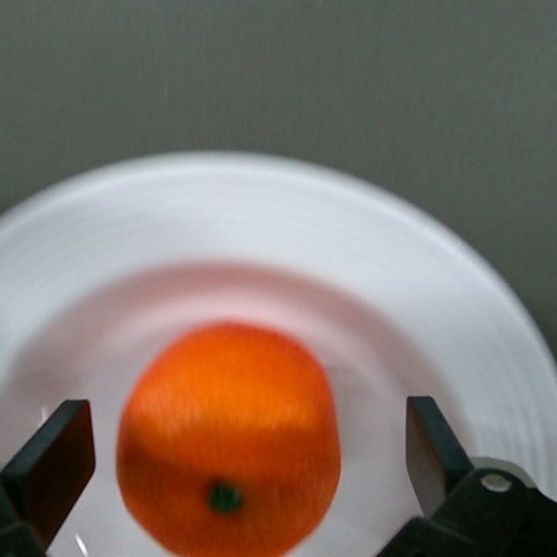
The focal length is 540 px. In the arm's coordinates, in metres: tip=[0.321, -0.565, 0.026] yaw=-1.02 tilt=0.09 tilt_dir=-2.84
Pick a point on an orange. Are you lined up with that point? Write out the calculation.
Orange: pixel (227, 463)
Spot straight below the gripper: (251, 433)
Error right in the image ≈ -0.004 m
Error up in the image ≈ 0.008 m (as if seen from straight overhead; perspective puts the point's pixel below the landing spot)
Image right, in the arm's axes = (cos(yaw), sin(yaw)) = (cos(-1.02), sin(-1.02)) = (0.523, -0.852)
Image up, in the arm's axes = (-sin(yaw), cos(yaw)) = (0.852, 0.523)
Move = error right * image right + error up * image up = -0.004 * (0.523, -0.852) + 0.008 * (0.852, 0.523) = (0.005, 0.008) m
New position = tip + move = (0.321, -0.565) + (0.005, 0.008) = (0.326, -0.557) m
Length of the move = sqrt(0.005^2 + 0.008^2) = 0.009 m
Lined up (within 0.02 m)? 0.009 < 0.02, so yes
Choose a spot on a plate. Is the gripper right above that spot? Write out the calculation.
Plate: pixel (61, 301)
Spot straight below the gripper: (251, 433)
Error right in the image ≈ -0.060 m
Error up in the image ≈ 0.040 m
Image right, in the arm's axes = (cos(yaw), sin(yaw)) = (cos(-1.02), sin(-1.02)) = (0.523, -0.852)
Image up, in the arm's axes = (-sin(yaw), cos(yaw)) = (0.852, 0.523)
Move = error right * image right + error up * image up = -0.060 * (0.523, -0.852) + 0.040 * (0.852, 0.523) = (0.003, 0.072) m
New position = tip + move = (0.321, -0.565) + (0.003, 0.072) = (0.324, -0.493) m
Length of the move = sqrt(0.003^2 + 0.072^2) = 0.072 m
Lined up (within 0.02 m)? 0.072 >= 0.02, so no
